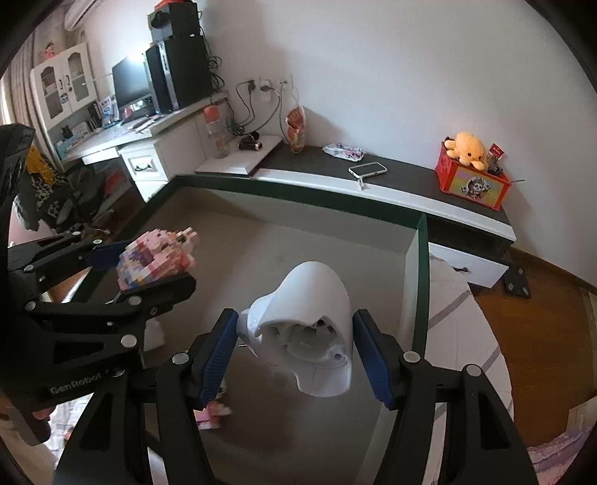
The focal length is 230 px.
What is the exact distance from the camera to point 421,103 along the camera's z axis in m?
0.722

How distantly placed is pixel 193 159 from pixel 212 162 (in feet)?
0.309

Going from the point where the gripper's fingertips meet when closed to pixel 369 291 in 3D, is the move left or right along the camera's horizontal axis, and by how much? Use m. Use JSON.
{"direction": "right", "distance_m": 0.065}

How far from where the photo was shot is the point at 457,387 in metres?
0.056

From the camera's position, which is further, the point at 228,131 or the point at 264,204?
the point at 228,131

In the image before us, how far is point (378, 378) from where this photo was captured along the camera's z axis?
0.070 m

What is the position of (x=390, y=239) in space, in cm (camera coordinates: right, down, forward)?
(9.2, -1.6, 20.5)

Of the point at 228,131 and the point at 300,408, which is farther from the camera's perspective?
the point at 228,131

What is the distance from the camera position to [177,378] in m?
0.060

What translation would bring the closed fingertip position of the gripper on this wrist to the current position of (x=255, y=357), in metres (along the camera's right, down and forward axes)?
(-0.030, 0.040, 0.030)

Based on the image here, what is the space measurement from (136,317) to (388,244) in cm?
21.0

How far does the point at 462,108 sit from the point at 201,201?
1096 millimetres

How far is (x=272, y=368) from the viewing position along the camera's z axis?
153mm

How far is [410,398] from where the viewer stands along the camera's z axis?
0.052 m

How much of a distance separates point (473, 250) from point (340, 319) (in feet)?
3.204

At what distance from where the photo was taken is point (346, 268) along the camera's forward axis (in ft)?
0.684

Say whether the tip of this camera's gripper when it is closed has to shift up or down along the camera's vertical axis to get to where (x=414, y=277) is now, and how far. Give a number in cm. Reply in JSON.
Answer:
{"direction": "up", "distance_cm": 1.9}

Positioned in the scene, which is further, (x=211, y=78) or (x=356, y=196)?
(x=211, y=78)

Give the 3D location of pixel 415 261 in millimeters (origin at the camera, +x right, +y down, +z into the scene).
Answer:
(100, 5, 170)

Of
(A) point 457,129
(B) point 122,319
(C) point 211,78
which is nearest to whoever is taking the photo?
(B) point 122,319

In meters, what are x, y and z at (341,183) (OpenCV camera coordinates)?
(0.184, -0.277, 0.838)

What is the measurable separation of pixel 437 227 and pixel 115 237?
0.987m

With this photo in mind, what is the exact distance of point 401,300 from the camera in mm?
182

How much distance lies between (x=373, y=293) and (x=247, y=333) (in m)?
0.128

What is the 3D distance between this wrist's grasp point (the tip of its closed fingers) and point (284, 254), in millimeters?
101

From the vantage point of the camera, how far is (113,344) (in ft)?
0.204

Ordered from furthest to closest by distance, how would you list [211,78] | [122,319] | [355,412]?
[211,78] → [355,412] → [122,319]
